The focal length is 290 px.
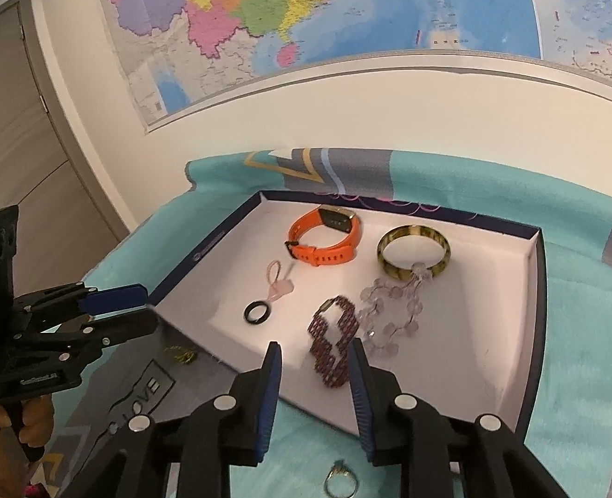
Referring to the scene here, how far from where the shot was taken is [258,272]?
0.261 metres

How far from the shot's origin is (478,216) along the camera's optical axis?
0.198m

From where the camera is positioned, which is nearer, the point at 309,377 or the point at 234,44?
the point at 309,377

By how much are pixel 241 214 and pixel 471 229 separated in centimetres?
23.8

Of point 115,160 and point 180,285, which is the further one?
point 115,160

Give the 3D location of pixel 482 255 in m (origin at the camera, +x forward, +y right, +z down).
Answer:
(0.202, 0.144, 0.002)

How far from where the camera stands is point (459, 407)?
0.125 meters

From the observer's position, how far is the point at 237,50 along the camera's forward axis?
322 millimetres

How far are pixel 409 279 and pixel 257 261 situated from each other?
0.143 meters

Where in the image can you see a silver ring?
[341, 481]

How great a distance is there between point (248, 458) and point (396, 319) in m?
0.146

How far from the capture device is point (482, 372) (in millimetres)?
136

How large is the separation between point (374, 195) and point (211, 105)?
1.058ft

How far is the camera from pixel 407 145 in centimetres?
28.6

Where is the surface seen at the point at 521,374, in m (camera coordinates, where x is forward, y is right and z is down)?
(0.120, 0.128, 0.070)

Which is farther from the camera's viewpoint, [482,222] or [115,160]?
[115,160]

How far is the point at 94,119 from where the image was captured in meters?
0.807

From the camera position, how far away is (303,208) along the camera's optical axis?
30.7cm
